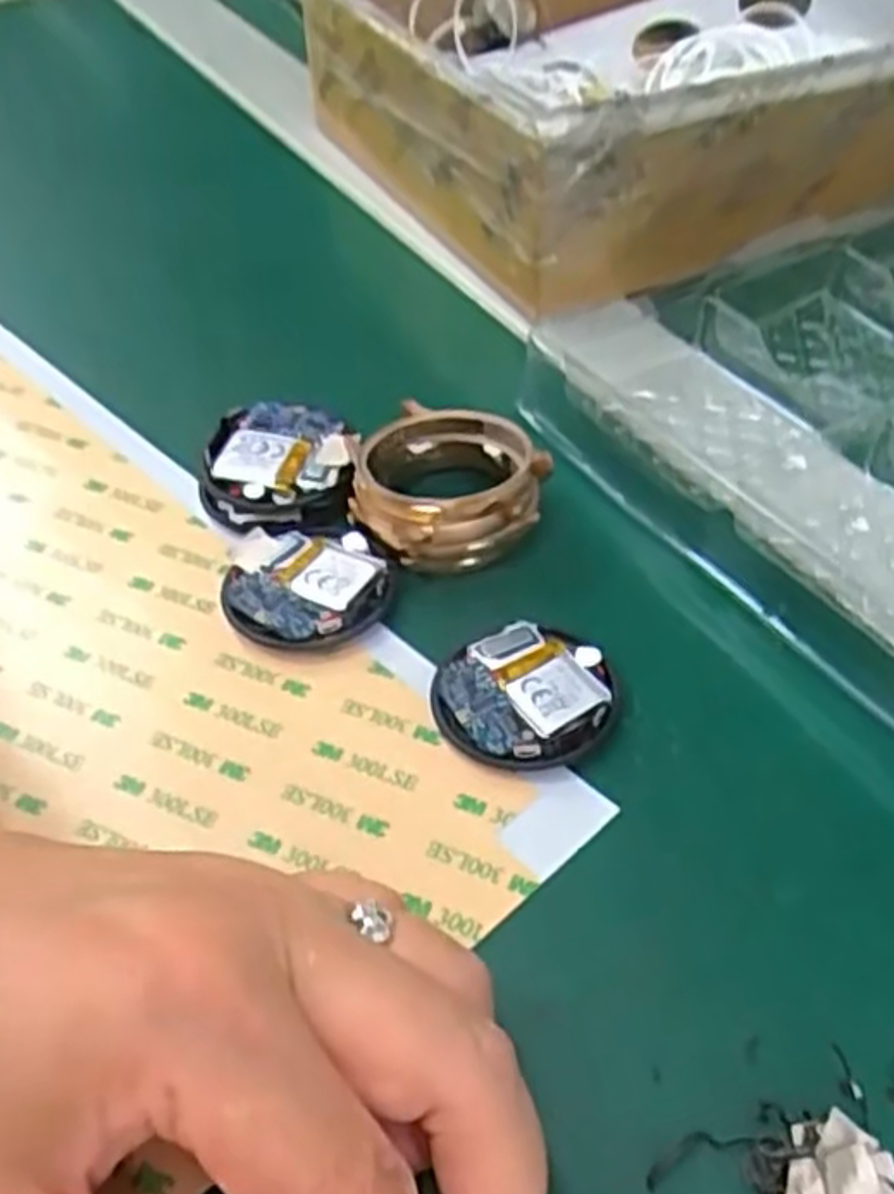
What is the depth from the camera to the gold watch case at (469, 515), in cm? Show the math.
Edge pixels: (352, 476), (549, 476)
Actual size across the view ≈ 5.1 cm
Size in the image = 549 − 352 = 197 px
Focal length ≈ 1080 px
Distance = focal length × actual size / size in the image = 1080 × 5.1 / 197 = 28.0 cm
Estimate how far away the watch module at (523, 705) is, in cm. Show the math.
Edge pixels: (429, 696), (618, 696)
Actual size across the view ≈ 4.4 cm
Size in the image = 618 − 429 = 189 px
Distance = focal length × actual size / size in the image = 1080 × 4.4 / 189 = 25.1 cm
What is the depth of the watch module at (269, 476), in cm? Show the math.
Edge pixels: (201, 467), (352, 467)
Actual size across the view ≈ 4.1 cm
Size in the image = 352 − 201 = 151 px
Distance = focal length × actual size / size in the image = 1080 × 4.1 / 151 = 29.3 cm
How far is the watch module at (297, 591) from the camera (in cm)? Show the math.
Edge pixels: (220, 591), (394, 591)
Actual size across the view ≈ 4.4 cm
Size in the image = 394 − 220 = 174 px
Distance = focal length × actual size / size in the image = 1080 × 4.4 / 174 = 27.3 cm
